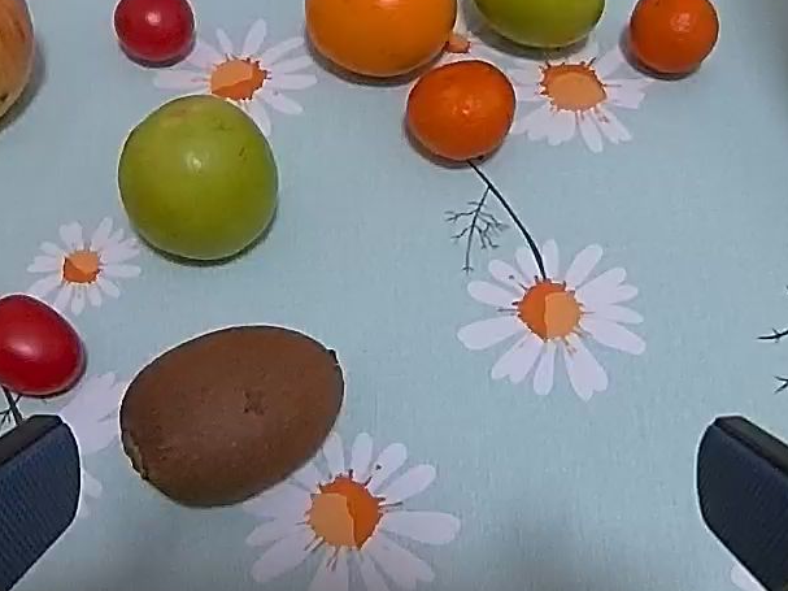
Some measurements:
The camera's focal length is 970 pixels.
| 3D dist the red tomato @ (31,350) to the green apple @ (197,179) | 0.077 metres |
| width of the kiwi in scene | 0.068 metres |
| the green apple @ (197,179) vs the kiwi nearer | the kiwi |
